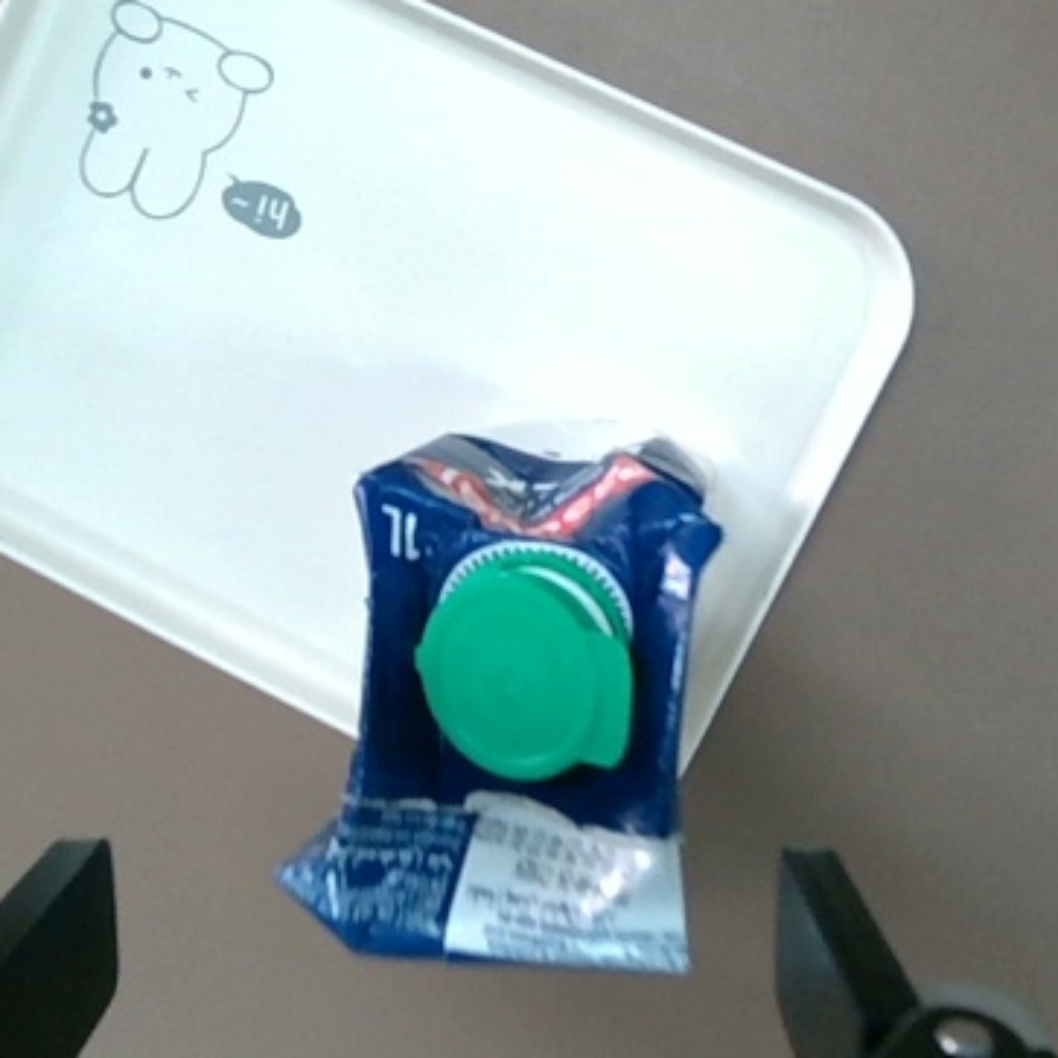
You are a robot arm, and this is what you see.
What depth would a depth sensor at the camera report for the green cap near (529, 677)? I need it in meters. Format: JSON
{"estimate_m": 0.203}
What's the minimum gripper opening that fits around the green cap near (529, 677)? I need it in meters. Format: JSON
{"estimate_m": 0.038}
